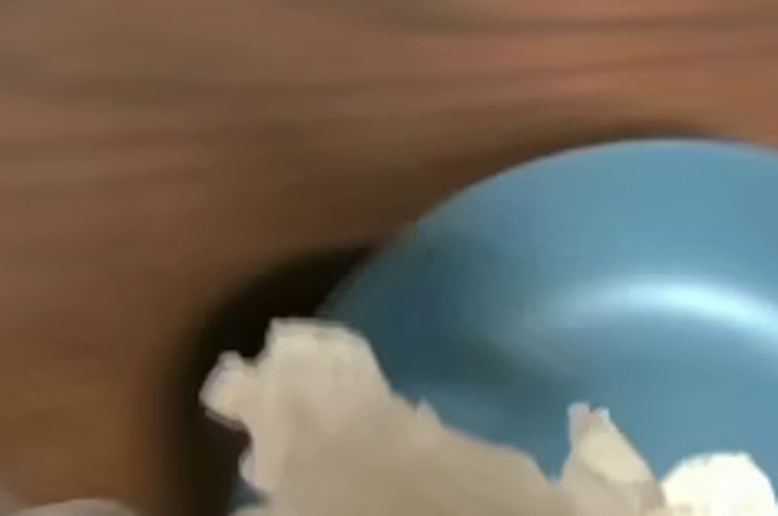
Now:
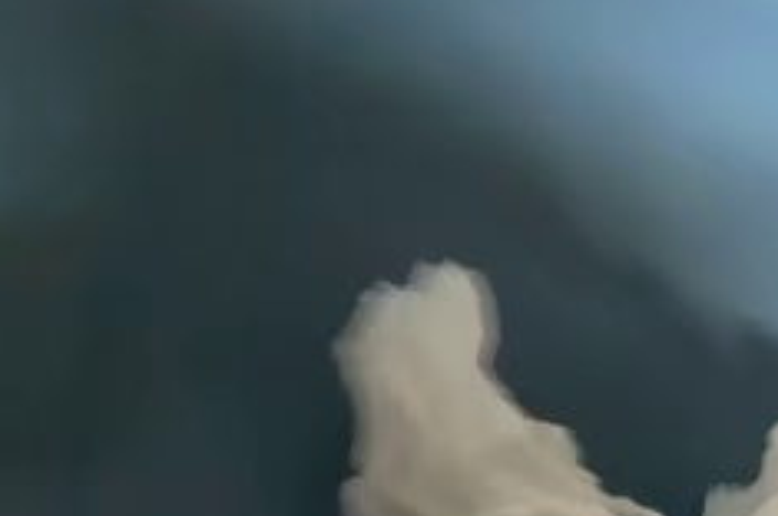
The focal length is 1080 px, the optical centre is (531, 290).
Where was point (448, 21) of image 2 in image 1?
[607, 394]
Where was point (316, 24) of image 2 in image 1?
[548, 392]
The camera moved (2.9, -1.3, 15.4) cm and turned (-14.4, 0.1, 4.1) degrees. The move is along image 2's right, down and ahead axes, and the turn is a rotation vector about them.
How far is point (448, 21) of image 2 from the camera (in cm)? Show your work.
Match in image 1: (607, 394)
Lens distortion: small
With the camera's turn undone = (607, 394) rotated by (14.4, -0.1, -4.1) degrees = (603, 115)
Disparity in x = 603 − 448 = 155 px
Pixels from centre = 603 − 531 = 72 px
Depth = (focal length × move right − pixels from centre × move ahead) / disparity = (1080 × 2.9 − 72 × 15.4) / 155 = (3132 − 1108.8) / 155 = 2023.2 / 155 = 13.1 cm
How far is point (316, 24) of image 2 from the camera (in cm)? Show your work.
Match in image 1: (548, 392)
Lens distortion: small
With the camera's turn undone = (548, 392) rotated by (14.4, -0.1, -4.1) degrees = (544, 118)
Disparity in x = 544 − 316 = 228 px
Pixels from centre = 544 − 531 = 13 px
Depth = (focal length × move right − pixels from centre × move ahead) / disparity = (1080 × 2.9 − 13 × 15.4) / 228 = (3132 − 200.2) / 228 = 2931.8 / 228 = 12.9 cm
